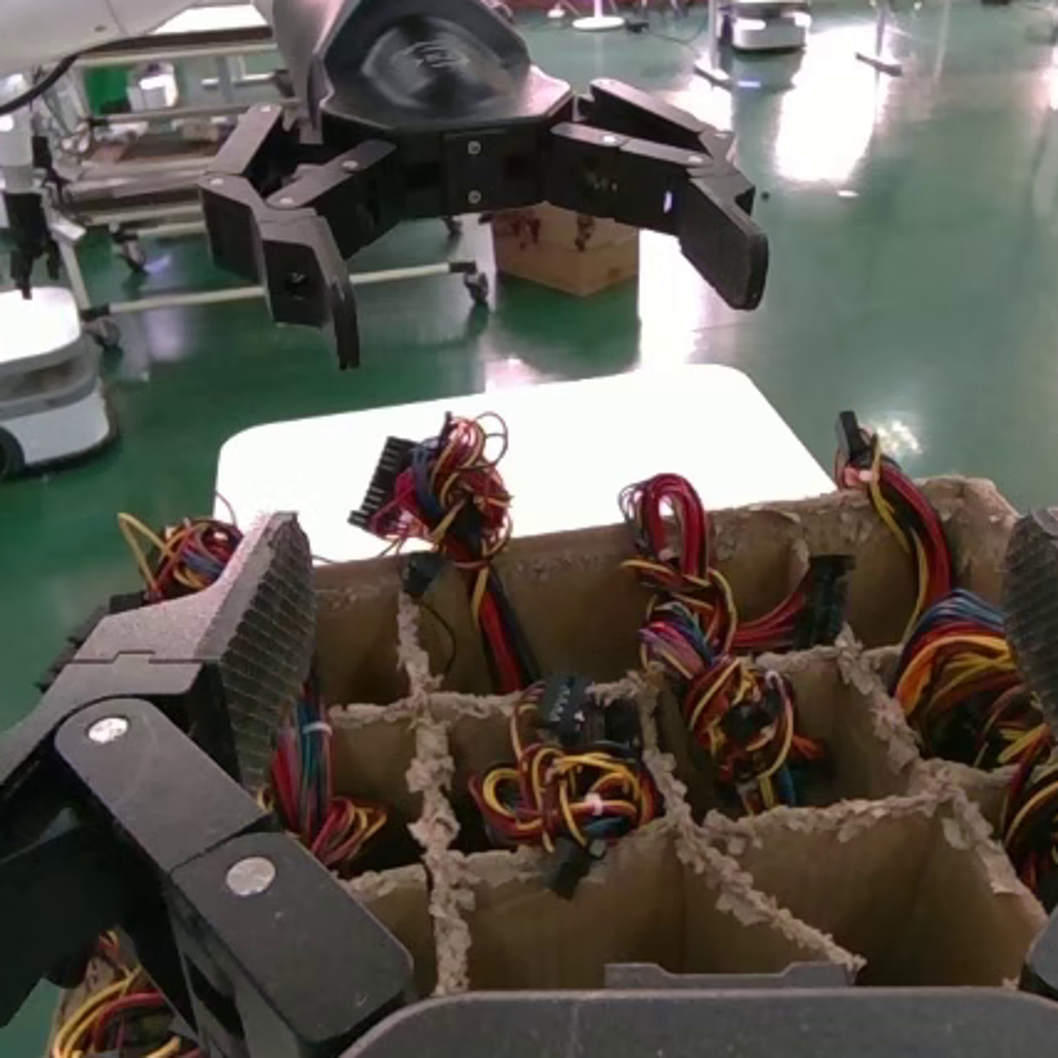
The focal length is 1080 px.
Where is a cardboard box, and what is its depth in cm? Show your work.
Location: (571, 251)
Opposite edges: (495, 235), (637, 267)
Apparent size = √((637 - 495)² + (267 - 235)²) = 146 px
Actual size ≈ 41.8 cm
Depth = focal length × actual size / apparent size = 1080 × 41.8 / 146 = 309.2 cm
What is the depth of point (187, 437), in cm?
252.2
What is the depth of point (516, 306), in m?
3.061
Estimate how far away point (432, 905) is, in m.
0.360
